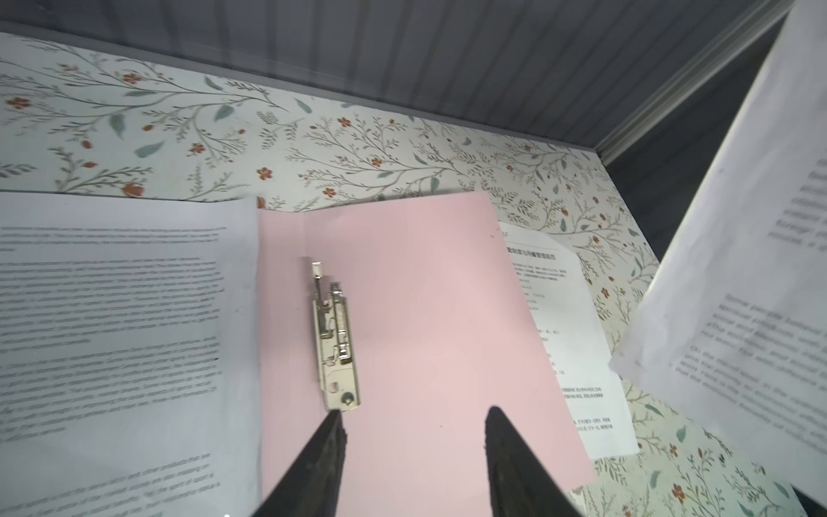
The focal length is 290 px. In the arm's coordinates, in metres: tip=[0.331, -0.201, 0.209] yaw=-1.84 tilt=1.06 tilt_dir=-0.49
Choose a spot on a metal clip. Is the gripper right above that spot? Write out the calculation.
Metal clip: at (331, 322)
Where the gripper would land: (330, 443)
Offset right in the image ~ -0.013 m
Offset up in the image ~ 0.095 m
Image right, in the arm's axes = (cos(yaw), sin(yaw)) = (cos(-1.84), sin(-1.84)) = (-0.266, -0.964)
Image up, in the arm's axes = (-sin(yaw), cos(yaw)) = (0.964, -0.266)
Move = offset right * image right + offset up * image up = -0.013 * (-0.266, -0.964) + 0.095 * (0.964, -0.266) = (0.095, -0.013) m
Target = tip + move = (0.331, -0.201) + (0.095, -0.013) = (0.426, -0.214) m
Length of the move = sqrt(0.095**2 + (-0.013)**2) = 0.096 m
Lined up (within 0.02 m)? 0.096 >= 0.02, so no
